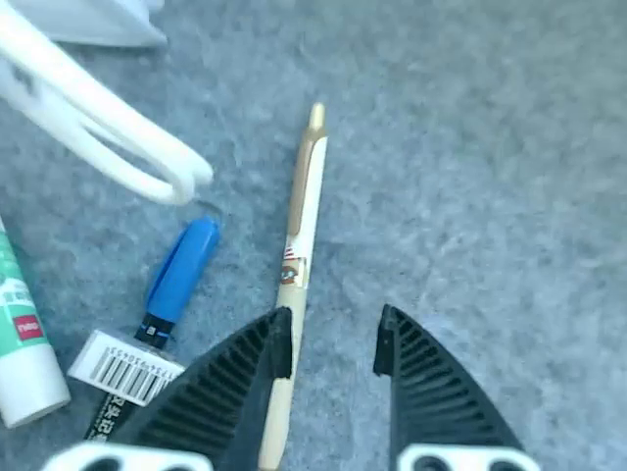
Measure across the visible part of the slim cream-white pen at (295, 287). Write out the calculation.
Physical span: about 1.0 cm
Opposite edges: (280, 285), (307, 289)
Span in the image = sqrt((307 - 280)^2 + (289 - 285)^2) = 27 px
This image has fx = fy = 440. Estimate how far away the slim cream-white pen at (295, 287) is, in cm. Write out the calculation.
Depth = focal length * physical span / span in the image = 440 * 1.0 / 27 = 16.3 cm
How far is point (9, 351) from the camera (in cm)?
15.0
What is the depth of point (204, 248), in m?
0.168
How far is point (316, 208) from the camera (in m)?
0.175
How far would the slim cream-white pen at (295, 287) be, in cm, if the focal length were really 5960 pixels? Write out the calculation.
Depth = focal length * physical span / span in the image = 5960 * 1.0 / 27 = 220.7 cm
